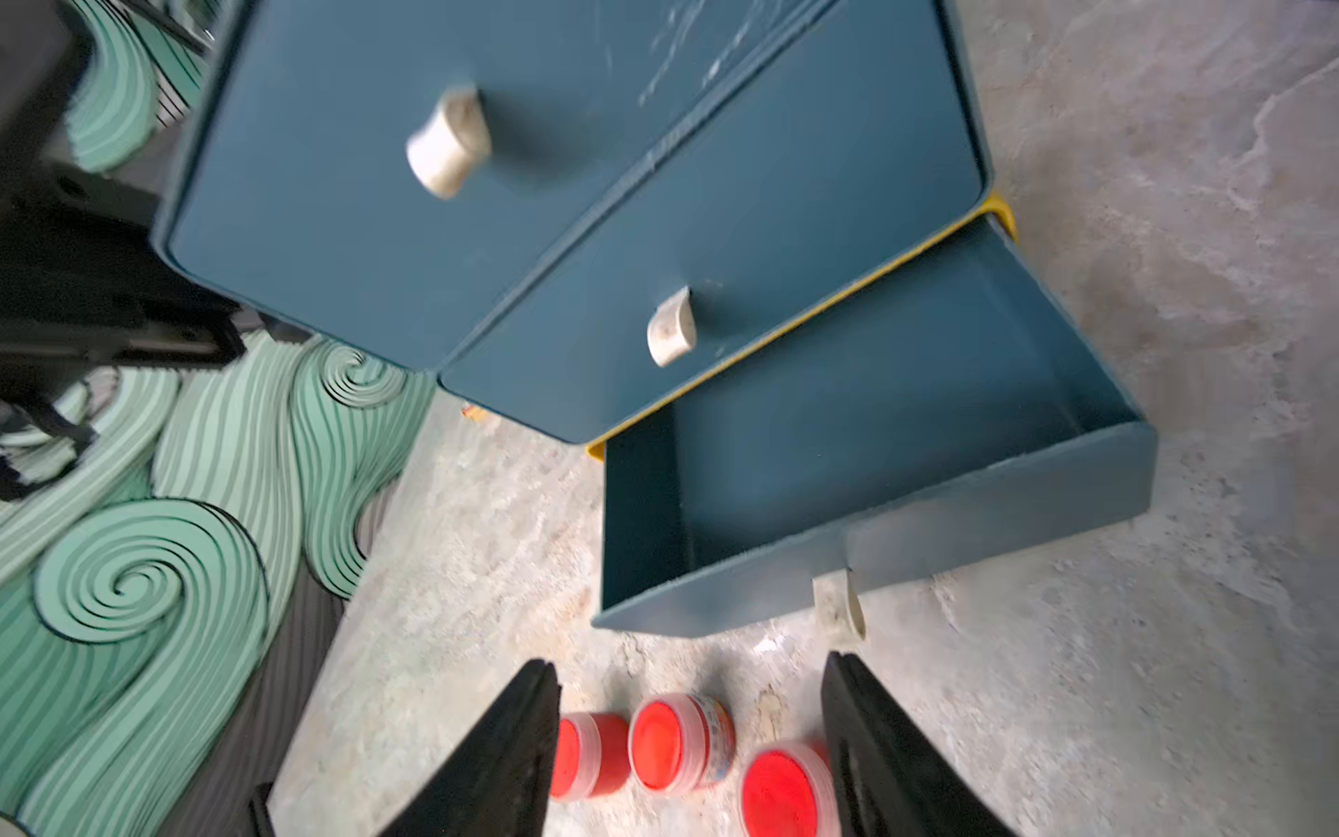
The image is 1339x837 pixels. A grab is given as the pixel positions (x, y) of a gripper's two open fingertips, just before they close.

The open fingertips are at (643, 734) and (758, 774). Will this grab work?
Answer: Yes

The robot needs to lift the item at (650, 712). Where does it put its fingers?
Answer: [[639, 700], [770, 796]]

